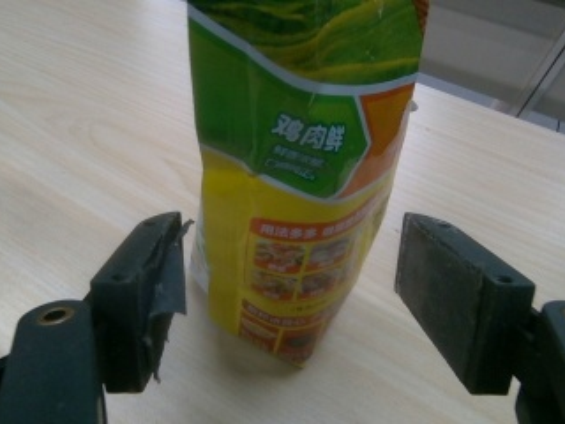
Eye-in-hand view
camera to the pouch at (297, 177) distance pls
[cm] 10.5 cm
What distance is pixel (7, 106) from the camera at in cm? 28.0 cm
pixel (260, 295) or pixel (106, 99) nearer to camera pixel (260, 295)
